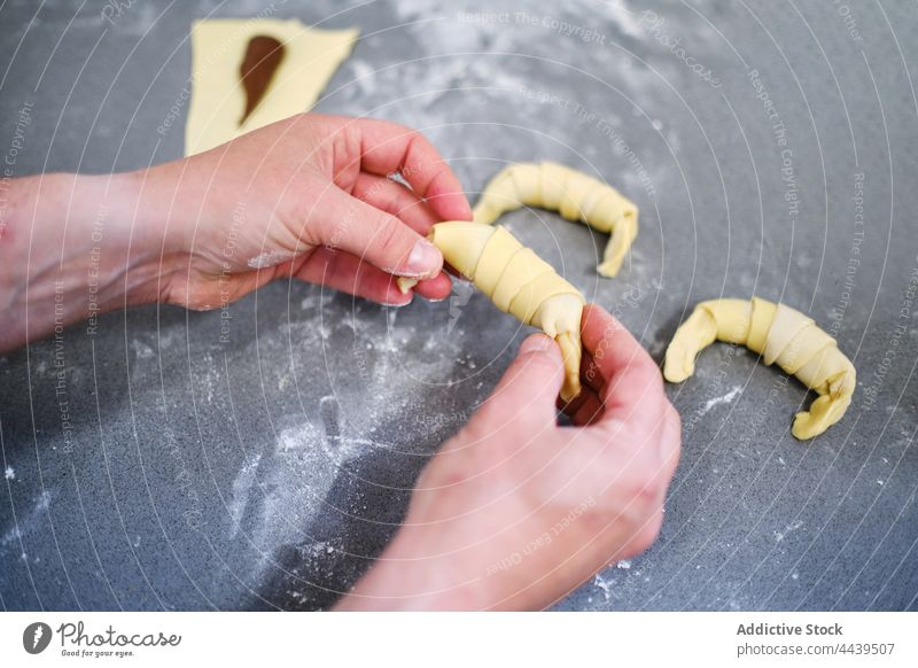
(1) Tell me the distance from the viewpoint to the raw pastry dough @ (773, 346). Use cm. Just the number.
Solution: 43.7
